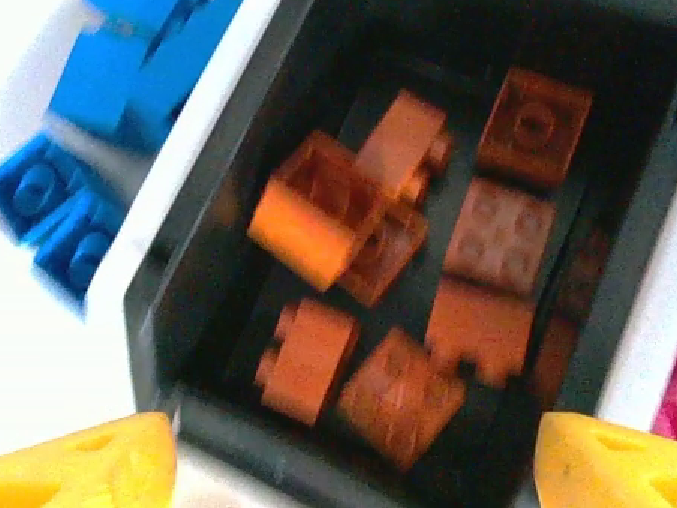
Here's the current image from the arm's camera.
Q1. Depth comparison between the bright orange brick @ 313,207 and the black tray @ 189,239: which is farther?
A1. the bright orange brick

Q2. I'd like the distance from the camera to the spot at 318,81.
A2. 19.3 cm

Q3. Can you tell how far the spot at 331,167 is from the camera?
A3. 19.6 cm

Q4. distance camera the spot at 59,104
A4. 22.5 cm

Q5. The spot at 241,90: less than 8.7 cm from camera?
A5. no

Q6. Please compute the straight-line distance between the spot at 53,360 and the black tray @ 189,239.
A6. 12.3 cm

